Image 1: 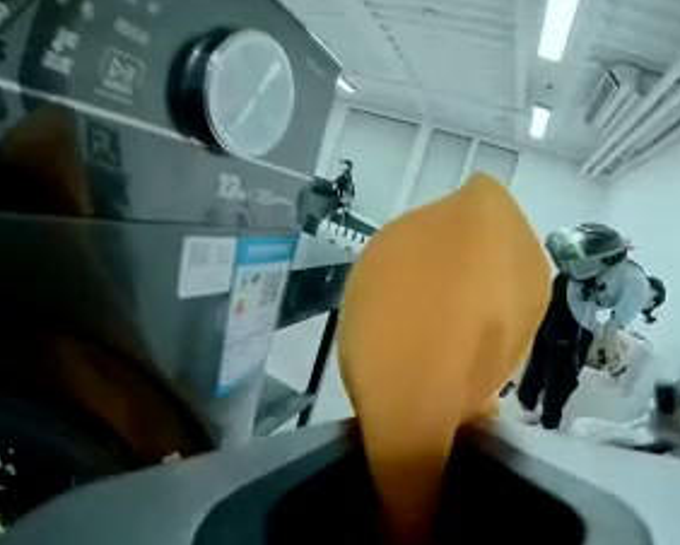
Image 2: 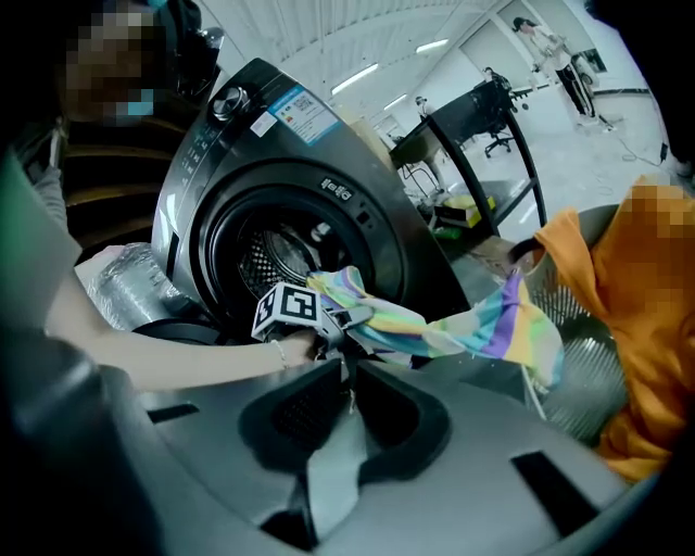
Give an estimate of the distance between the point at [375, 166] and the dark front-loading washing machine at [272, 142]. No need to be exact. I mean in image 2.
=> approx. 168 millimetres
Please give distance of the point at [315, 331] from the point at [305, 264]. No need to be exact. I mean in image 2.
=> approx. 601 millimetres
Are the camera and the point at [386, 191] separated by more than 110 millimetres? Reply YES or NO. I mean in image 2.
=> YES
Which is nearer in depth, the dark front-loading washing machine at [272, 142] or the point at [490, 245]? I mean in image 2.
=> the dark front-loading washing machine at [272, 142]
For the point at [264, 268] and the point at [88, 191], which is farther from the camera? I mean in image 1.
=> the point at [264, 268]
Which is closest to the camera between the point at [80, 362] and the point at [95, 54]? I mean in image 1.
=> the point at [95, 54]
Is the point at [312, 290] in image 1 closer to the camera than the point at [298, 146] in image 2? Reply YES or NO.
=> NO
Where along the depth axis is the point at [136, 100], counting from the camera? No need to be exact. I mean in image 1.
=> approx. 129 millimetres
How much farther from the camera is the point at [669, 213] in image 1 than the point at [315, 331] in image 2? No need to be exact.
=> 1901 millimetres
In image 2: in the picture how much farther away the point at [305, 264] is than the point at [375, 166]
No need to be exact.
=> approx. 547 millimetres
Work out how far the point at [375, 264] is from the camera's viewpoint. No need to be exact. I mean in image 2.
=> approx. 310 millimetres
